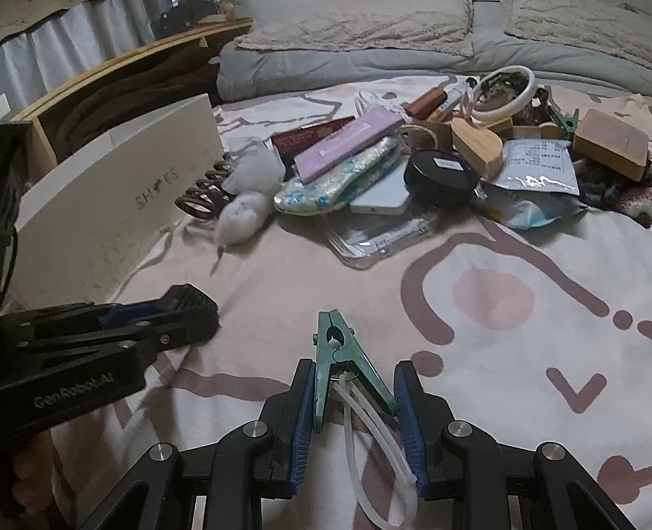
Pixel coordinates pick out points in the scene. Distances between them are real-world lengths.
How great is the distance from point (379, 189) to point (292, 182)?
0.077 metres

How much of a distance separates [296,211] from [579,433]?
0.667 feet

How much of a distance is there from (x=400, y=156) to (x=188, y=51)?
37.75 inches

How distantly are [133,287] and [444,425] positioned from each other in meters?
0.260

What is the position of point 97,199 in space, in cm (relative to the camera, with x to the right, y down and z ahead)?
(-20.7, -6.3, 22.7)

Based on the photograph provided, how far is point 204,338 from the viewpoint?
0.532 feet

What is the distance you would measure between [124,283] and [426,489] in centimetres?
29.2

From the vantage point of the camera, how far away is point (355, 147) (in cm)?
22.9

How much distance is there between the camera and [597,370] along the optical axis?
3.64 inches

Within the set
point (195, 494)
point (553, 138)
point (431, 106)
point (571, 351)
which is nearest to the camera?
point (195, 494)

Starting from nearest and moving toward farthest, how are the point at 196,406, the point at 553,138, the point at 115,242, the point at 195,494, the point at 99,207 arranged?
the point at 195,494, the point at 196,406, the point at 553,138, the point at 99,207, the point at 115,242

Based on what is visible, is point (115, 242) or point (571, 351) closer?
point (571, 351)

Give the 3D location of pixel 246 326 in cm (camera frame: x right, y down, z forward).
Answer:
(-4.4, 3.3, 16.8)

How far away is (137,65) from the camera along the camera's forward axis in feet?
2.298

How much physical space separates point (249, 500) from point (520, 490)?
0.216 feet

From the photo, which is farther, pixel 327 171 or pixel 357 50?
pixel 357 50

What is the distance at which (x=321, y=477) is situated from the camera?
96 mm

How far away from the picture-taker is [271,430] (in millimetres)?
75

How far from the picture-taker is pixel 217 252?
0.243 m

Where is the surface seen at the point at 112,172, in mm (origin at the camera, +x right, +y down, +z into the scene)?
(-199, -88, 237)

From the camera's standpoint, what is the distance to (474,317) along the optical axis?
5.29 inches

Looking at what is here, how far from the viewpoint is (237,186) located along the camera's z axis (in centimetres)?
23.9

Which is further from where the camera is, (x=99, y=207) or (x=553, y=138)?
(x=99, y=207)
